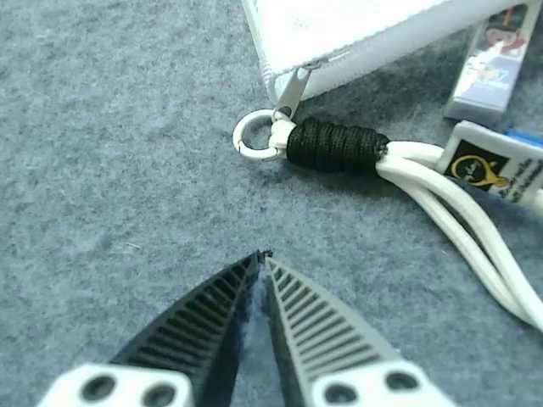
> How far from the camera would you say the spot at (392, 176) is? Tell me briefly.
About 0.126 m from the camera.
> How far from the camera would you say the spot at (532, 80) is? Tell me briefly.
About 0.129 m from the camera.
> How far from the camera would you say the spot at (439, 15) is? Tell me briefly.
About 0.115 m from the camera.
